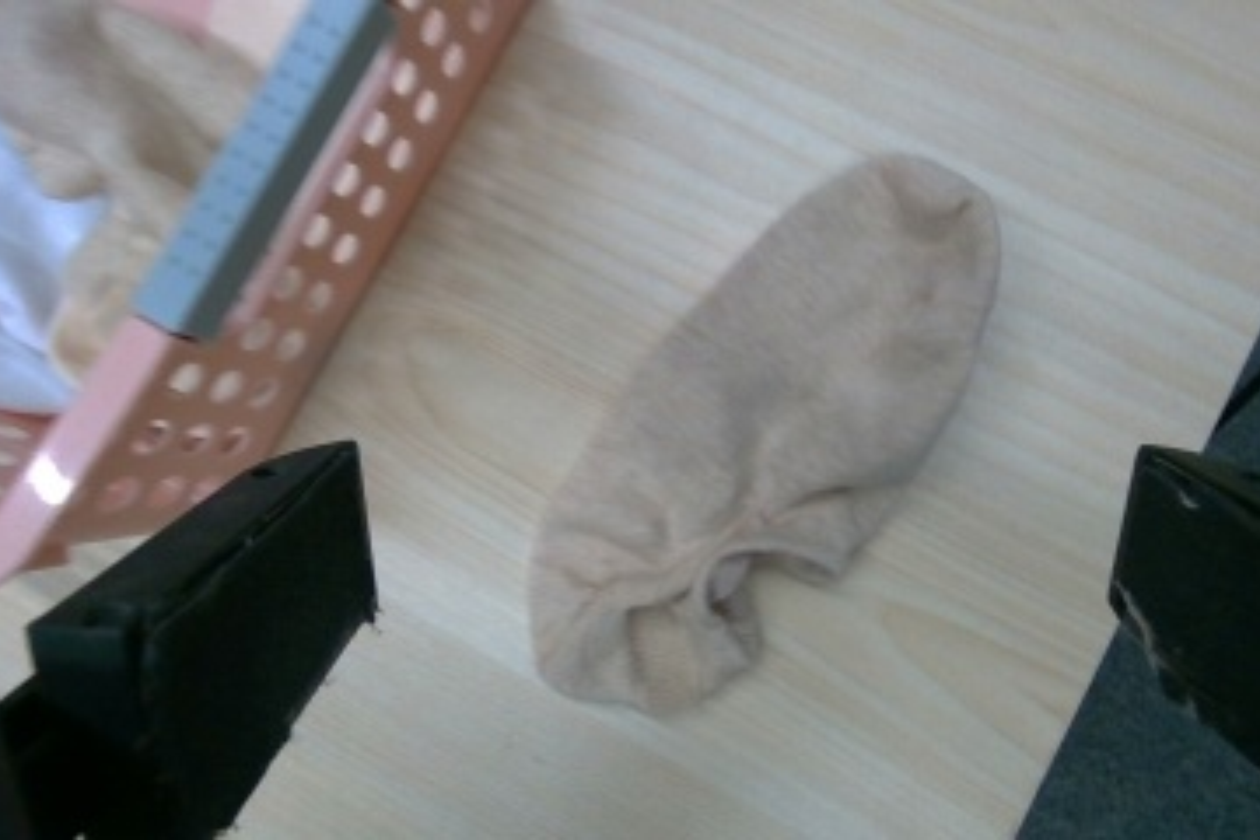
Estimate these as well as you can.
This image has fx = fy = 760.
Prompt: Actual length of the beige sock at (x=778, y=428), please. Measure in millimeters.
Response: Along its longest axis, the beige sock at (x=778, y=428) measures 174 millimeters.

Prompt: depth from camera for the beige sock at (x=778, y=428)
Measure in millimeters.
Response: The beige sock at (x=778, y=428) appears at a camera distance of 216 millimeters.

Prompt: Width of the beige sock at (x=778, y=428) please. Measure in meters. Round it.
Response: Measured across, the beige sock at (x=778, y=428) comes to 0.08 meters.

